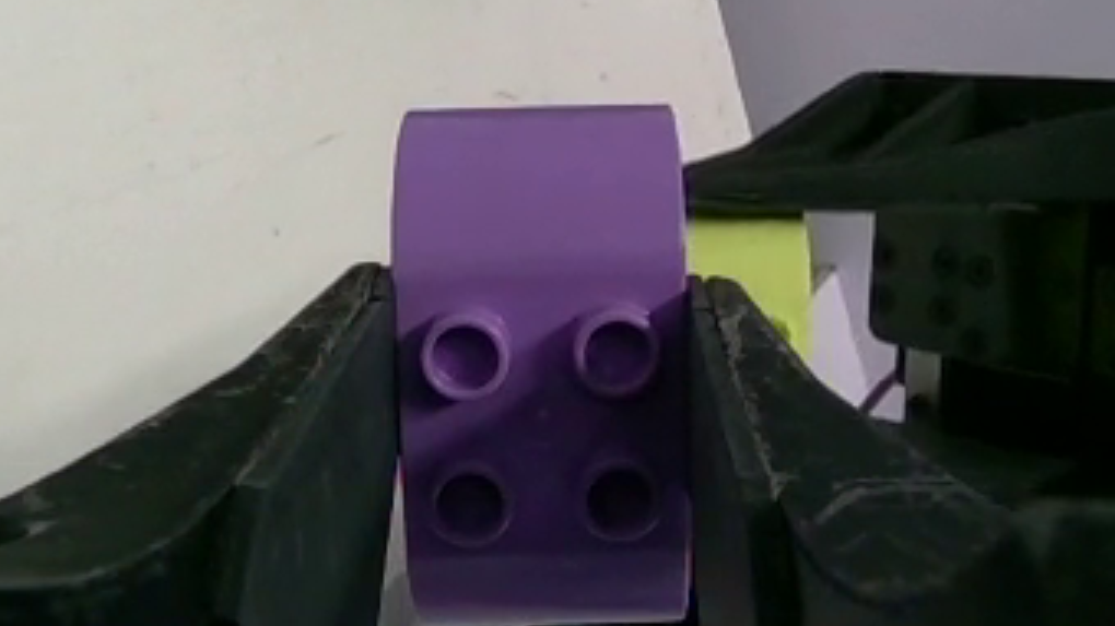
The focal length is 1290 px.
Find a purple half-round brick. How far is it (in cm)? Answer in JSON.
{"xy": [539, 273], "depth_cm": 13.7}
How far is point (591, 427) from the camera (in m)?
0.139
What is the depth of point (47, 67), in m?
0.367
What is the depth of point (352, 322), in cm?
12.3
